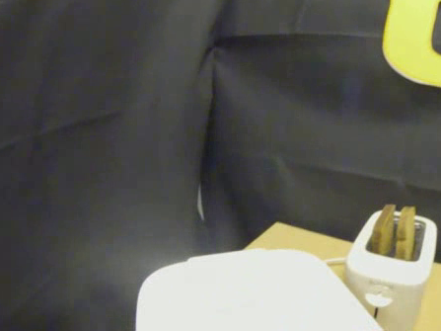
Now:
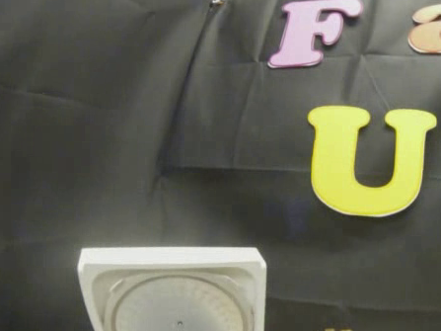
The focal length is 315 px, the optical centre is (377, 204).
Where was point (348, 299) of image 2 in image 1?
[409, 177]
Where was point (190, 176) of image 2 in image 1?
[246, 47]
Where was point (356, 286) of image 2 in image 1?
[420, 167]
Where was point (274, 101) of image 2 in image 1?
out of view
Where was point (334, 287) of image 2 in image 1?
[396, 166]
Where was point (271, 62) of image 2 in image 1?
out of view
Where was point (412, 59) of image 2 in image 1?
out of view
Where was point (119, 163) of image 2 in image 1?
[166, 37]
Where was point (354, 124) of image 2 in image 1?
out of view
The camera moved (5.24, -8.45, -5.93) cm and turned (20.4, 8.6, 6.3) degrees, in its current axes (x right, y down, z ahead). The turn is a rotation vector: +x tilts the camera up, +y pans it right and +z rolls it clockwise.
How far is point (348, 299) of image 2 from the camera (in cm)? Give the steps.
Same point in image 1: (409, 177)
Lens distortion: too large to triangulate
Estimated depth: about 84.9 cm
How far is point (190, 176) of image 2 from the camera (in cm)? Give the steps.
Same point in image 1: (246, 47)
Lens distortion: too large to triangulate
Estimated depth: about 88.7 cm
